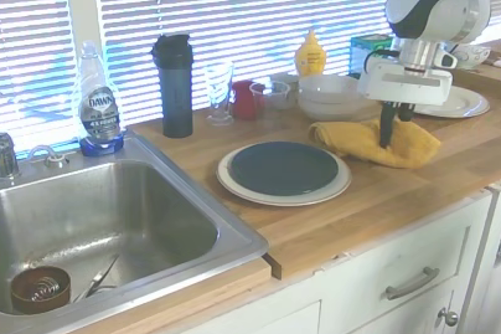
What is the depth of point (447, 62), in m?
0.956
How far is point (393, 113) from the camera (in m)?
0.987
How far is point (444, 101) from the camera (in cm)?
100.1
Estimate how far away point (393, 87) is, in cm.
95.9
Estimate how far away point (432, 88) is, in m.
0.984
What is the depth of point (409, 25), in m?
0.810
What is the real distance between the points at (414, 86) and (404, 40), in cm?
9.8
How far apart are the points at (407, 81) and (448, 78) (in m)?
0.091
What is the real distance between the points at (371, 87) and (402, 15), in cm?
16.8
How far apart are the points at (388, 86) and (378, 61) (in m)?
0.055
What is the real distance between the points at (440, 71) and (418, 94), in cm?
6.0
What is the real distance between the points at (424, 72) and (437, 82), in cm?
5.1
